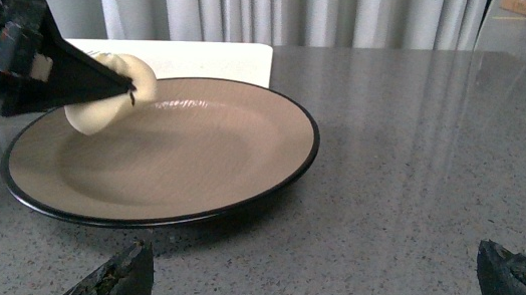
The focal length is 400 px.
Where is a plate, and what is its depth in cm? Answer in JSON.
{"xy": [185, 163], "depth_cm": 32.5}
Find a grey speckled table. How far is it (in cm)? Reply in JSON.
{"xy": [435, 178], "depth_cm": 34.4}
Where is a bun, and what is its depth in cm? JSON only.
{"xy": [116, 100], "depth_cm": 28.4}
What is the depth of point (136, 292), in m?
0.088
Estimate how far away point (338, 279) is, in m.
0.240
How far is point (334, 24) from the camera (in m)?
0.717
